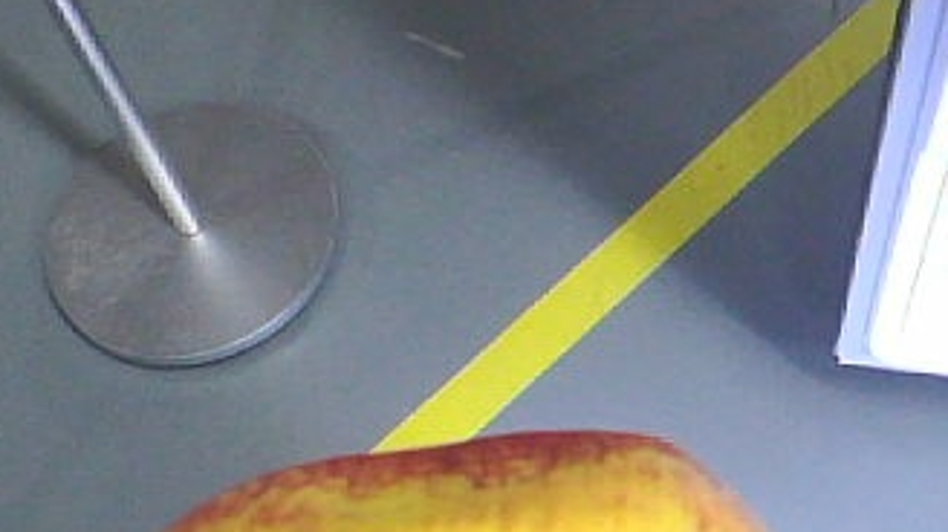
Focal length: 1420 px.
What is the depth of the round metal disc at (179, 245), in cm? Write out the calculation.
Real size ≈ 27.8 cm
Edges: (64, 311), (326, 163)
Size in the image = √((326 - 64)² + (311 - 163)²) = 301 px
Distance = focal length · real size / size in the image = 1420 · 27.8 / 301 = 131.1 cm
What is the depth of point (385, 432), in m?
1.243
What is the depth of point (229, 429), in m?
1.264
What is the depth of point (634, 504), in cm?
9.7
